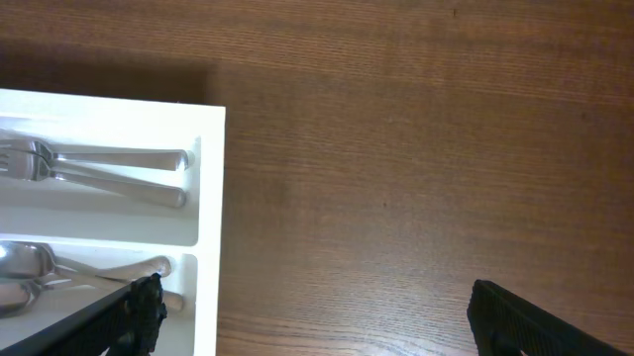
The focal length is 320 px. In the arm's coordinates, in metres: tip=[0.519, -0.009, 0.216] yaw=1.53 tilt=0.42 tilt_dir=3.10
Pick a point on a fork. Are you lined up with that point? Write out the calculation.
Fork: pixel (23, 166)
Going straight down, the gripper lands at: (315, 211)
Offset right in the picture: about -0.275 m
Offset up in the picture: about 0.043 m
Picture right, in the arm's axes = (cos(yaw), sin(yaw)) = (cos(1.53), sin(1.53)) = (0.041, 0.999)
Picture up, in the arm's axes = (-sin(yaw), cos(yaw)) = (-0.999, 0.041)
Move = offset right * picture right + offset up * picture up = -0.275 * (0.041, 0.999) + 0.043 * (-0.999, 0.041) = (-0.054, -0.273) m
New position = tip + move = (0.519, -0.009) + (-0.054, -0.273) = (0.465, -0.282) m
Length of the move = sqrt((-0.054)^2 + (-0.273)^2) = 0.278 m
Lined up (within 0.02 m)? 0.278 >= 0.02, so no
